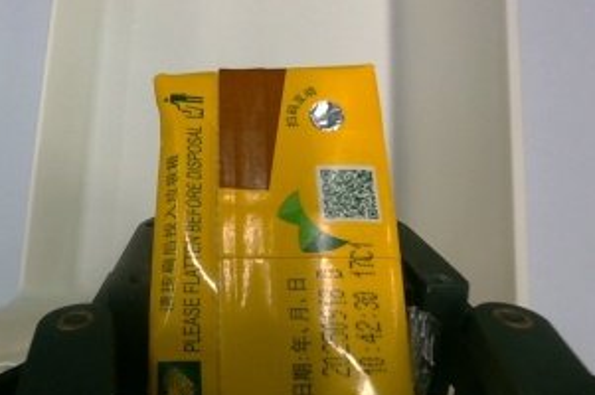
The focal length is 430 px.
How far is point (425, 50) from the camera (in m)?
0.222
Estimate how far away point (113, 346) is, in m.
0.065
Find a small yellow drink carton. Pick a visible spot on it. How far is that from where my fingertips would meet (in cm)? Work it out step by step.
Where the fingertips would meet: at (278, 257), depth ≈ 11.2 cm
Small yellow drink carton: at (281, 263), depth ≈ 7.6 cm
Forward = object depth − fingertip depth = 7.6 − 11.2 = -3.6 cm
Right of the fingertips ≈ -0.2 cm
Down from the fingertips ≈ -0.1 cm
Distance = √(forward² + right² + down²) = √((-3.6)² + (-0.2)² + (-0.1)²) = 3.6 cm
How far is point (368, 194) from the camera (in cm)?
7.9
